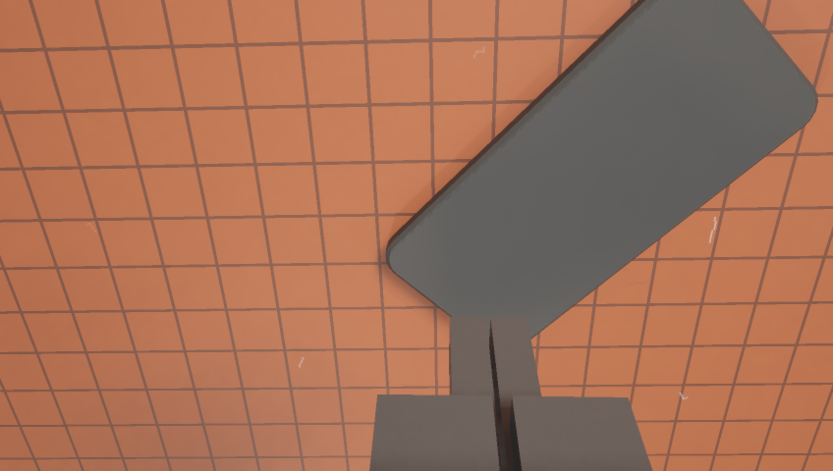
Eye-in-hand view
**Quick sanity check: is the phone closer than 3.7 inches to the end effector tips?**
no

**How far left or right should I steer the arm to line up with point column 303, row 250, in inches? Roughly is fine.**
left 2 inches

**Need to know: does aligning with point column 364, row 144 require a leftward move of the jaws?**
yes

**Is the separation between point column 371, row 293 and the tool tip below 4 inches?**
no

**What forward advance puts the fingertips level with point column 303, row 250, in inches? Roughly is fine.**
about 5 inches

